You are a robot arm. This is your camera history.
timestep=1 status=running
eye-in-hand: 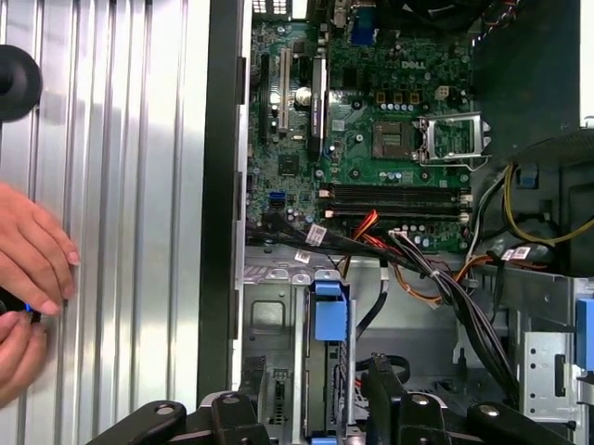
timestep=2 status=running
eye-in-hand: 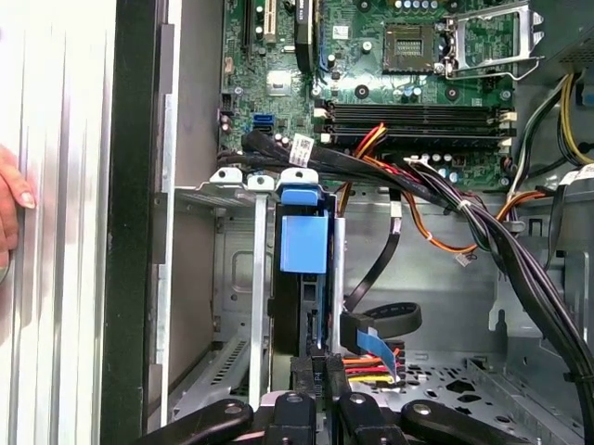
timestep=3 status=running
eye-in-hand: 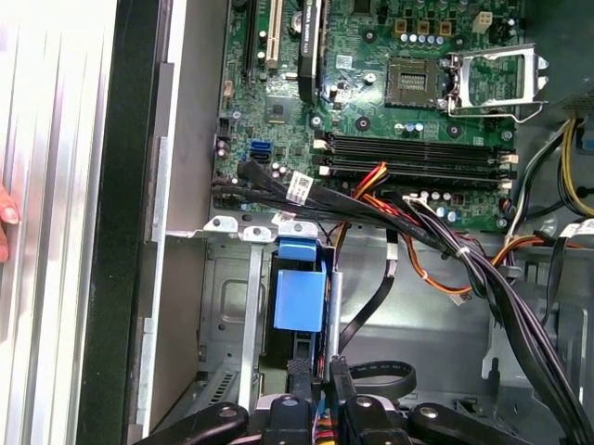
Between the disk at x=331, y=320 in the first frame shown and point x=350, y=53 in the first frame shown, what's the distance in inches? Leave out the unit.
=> 11.5
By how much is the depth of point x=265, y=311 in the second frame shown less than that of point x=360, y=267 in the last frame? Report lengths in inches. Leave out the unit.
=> 5.5
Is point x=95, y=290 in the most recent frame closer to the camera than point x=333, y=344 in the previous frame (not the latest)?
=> yes
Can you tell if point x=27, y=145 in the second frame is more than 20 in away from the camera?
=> no
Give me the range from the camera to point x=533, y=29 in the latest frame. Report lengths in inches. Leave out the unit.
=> 11.6
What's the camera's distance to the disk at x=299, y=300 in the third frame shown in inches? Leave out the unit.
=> 6.3
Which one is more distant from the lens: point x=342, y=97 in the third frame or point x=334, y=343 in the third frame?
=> point x=342, y=97 in the third frame
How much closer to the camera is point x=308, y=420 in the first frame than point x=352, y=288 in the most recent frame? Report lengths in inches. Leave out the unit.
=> 2.6
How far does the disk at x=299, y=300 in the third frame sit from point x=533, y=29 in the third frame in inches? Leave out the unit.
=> 11.9
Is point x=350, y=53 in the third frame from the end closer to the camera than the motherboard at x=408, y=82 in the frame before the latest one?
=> no
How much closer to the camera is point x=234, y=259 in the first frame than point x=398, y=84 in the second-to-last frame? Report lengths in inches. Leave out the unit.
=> 2.9
